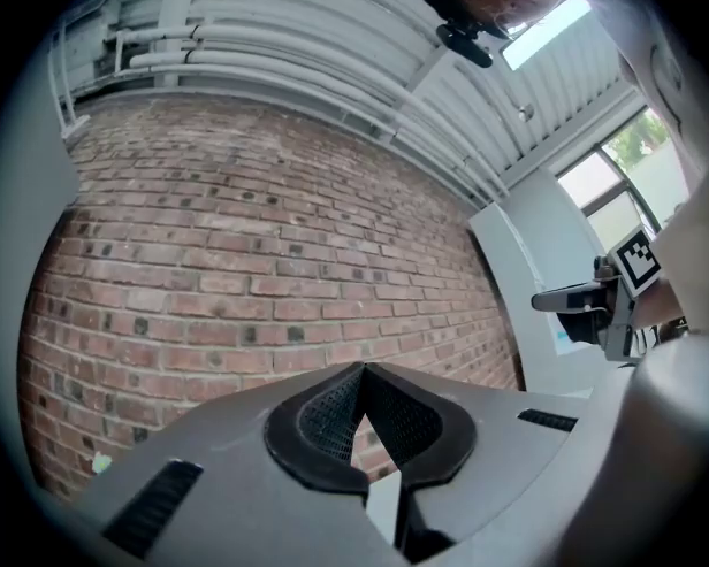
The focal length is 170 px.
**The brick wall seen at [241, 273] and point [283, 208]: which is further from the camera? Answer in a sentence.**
Ranking the brick wall seen at [241, 273] and point [283, 208] by depth, the farther comes out as point [283, 208].

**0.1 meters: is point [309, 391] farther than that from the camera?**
No.

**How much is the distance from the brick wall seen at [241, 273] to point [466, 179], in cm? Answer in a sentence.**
The vector from the brick wall seen at [241, 273] to point [466, 179] has a length of 217.0 centimeters.

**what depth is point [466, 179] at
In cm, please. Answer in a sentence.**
Point [466, 179] is at a depth of 151.2 centimeters.

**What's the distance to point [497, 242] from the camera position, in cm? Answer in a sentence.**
Along the camera's viewing axis, point [497, 242] is 101.6 centimeters out.

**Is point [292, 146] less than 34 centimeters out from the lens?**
No.

